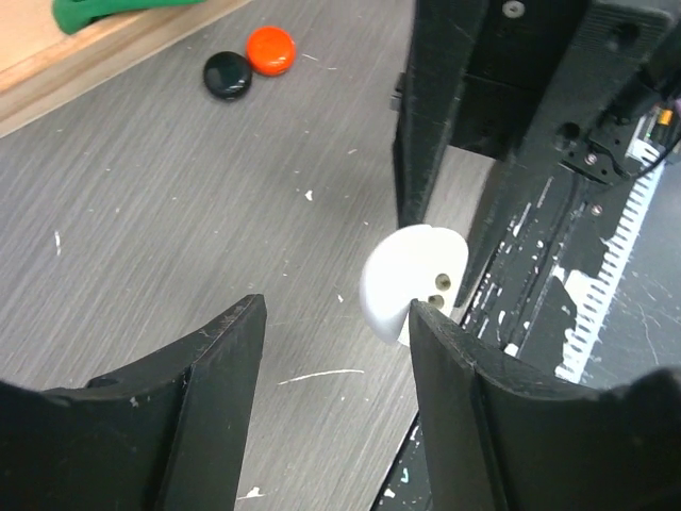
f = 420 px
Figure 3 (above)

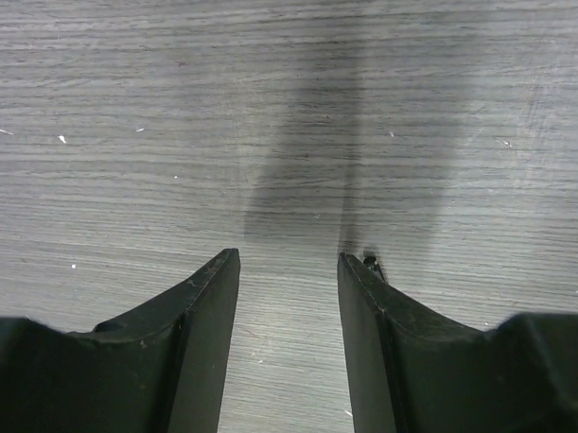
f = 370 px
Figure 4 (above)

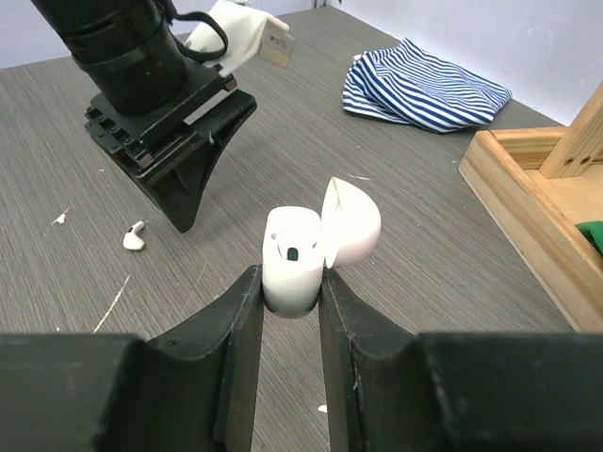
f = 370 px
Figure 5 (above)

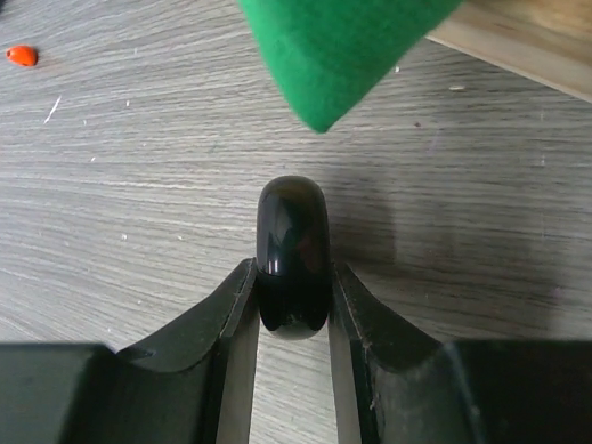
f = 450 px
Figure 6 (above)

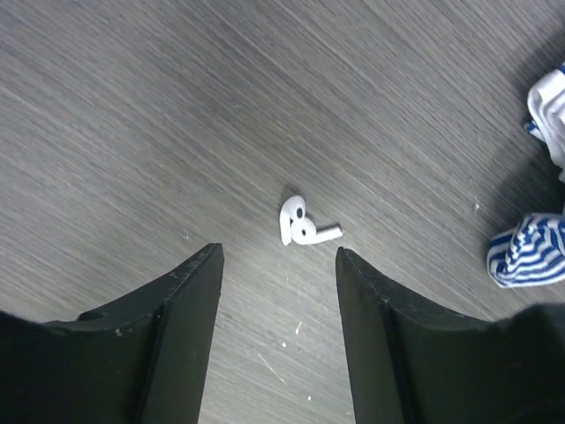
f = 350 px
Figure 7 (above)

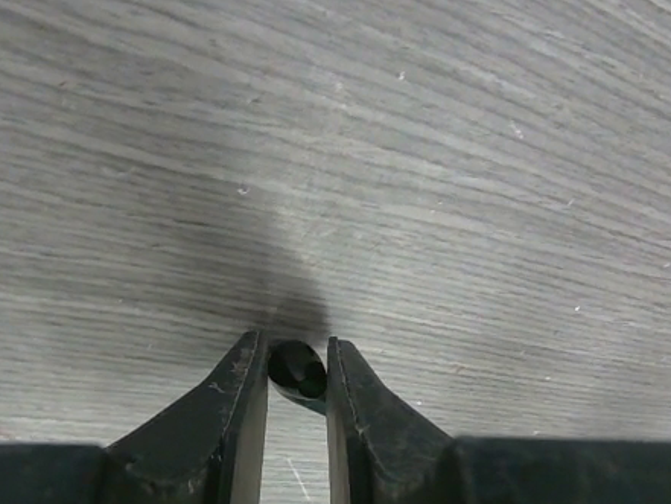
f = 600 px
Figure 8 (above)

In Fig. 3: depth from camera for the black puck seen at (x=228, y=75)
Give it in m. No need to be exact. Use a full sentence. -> From the lens, the black puck seen at (x=228, y=75) is about 0.41 meters away.
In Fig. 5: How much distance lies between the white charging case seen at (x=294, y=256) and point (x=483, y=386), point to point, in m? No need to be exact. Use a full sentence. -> From the white charging case seen at (x=294, y=256) to point (x=483, y=386) it is 0.09 meters.
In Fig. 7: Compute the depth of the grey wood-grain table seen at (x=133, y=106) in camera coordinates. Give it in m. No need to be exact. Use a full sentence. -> From the lens, the grey wood-grain table seen at (x=133, y=106) is about 0.19 meters away.
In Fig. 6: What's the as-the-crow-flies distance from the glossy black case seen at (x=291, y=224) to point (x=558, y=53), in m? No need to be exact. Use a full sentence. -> Going straight from the glossy black case seen at (x=291, y=224) to point (x=558, y=53) covers 0.07 meters.
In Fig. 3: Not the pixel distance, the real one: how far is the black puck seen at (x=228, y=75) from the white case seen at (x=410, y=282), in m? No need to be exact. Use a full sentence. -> As the crow flies, the black puck seen at (x=228, y=75) to the white case seen at (x=410, y=282) is 0.35 meters.
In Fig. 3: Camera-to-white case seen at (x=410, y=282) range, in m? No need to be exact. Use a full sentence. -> The picture puts the white case seen at (x=410, y=282) at a depth of 0.15 meters.
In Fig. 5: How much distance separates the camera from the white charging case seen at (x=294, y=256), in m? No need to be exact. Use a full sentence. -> Seen from the camera, the white charging case seen at (x=294, y=256) lies at a depth of 0.12 meters.
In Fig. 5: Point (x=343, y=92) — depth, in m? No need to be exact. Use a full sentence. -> The camera is separated from point (x=343, y=92) by 0.47 meters.
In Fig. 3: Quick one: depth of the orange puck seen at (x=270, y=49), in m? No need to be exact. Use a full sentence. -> In camera coordinates, the orange puck seen at (x=270, y=49) has a depth of 0.42 meters.
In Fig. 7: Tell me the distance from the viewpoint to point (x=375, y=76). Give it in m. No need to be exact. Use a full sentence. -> The camera depth at point (x=375, y=76) is 0.19 meters.
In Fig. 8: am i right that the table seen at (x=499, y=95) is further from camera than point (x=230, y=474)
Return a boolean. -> true
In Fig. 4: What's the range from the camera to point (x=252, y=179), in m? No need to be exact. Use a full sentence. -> Seen from the camera, point (x=252, y=179) lies at a depth of 0.14 meters.
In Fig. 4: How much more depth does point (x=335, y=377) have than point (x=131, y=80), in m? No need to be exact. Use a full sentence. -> From the camera, point (x=335, y=377) is more distant than point (x=131, y=80) by 0.07 meters.
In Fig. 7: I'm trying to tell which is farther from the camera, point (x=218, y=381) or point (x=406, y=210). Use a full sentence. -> Of point (x=218, y=381) and point (x=406, y=210), the more remote from the camera is point (x=218, y=381).
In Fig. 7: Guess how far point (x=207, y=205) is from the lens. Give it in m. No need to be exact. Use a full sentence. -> The camera is separated from point (x=207, y=205) by 0.21 meters.
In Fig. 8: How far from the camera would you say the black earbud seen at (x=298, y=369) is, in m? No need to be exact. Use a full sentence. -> The camera depth at the black earbud seen at (x=298, y=369) is 0.15 meters.
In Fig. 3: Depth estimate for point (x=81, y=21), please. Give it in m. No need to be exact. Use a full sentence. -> The distance between the camera and point (x=81, y=21) comes out to 0.37 meters.
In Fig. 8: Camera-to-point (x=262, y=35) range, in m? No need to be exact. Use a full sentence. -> The range from the camera to point (x=262, y=35) is 0.12 meters.
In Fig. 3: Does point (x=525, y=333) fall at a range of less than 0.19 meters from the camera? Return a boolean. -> false
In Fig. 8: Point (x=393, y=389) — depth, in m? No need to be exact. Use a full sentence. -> From the lens, point (x=393, y=389) is about 0.17 meters away.
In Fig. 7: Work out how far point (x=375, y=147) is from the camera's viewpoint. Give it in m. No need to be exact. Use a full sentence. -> Relative to the camera, point (x=375, y=147) sits at a depth of 0.20 meters.
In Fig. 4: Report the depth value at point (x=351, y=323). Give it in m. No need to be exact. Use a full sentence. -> Point (x=351, y=323) is at a depth of 0.12 meters.
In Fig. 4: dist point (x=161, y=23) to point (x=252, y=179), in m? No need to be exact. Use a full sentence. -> The segment joining point (x=161, y=23) and point (x=252, y=179) has a length of 0.06 meters.
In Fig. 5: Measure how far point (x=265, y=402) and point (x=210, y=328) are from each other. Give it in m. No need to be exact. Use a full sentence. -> The direct distance between point (x=265, y=402) and point (x=210, y=328) works out to 0.18 meters.
